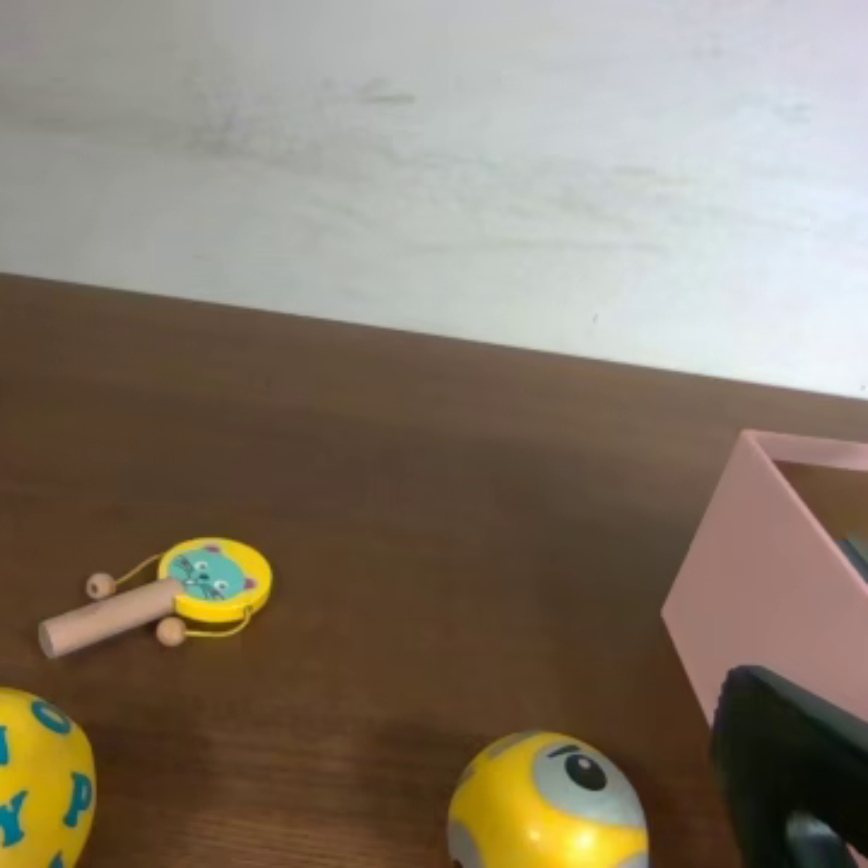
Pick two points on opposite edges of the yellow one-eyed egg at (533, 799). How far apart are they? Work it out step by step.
Actual size ≈ 5.3 cm
Edge pixels: (452, 799), (637, 799)
Size in pixels = 637 - 452 = 185 px
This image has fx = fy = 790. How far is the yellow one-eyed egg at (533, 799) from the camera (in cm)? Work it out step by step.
Depth = focal length · actual size / size in pixels = 790 · 5.3 / 185 = 22.6 cm
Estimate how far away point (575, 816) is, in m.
0.213
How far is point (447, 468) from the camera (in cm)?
46.3
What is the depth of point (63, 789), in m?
0.206
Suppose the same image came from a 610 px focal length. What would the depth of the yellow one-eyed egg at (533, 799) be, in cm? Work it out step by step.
Depth = focal length · actual size / size in pixels = 610 · 5.3 / 185 = 17.5 cm
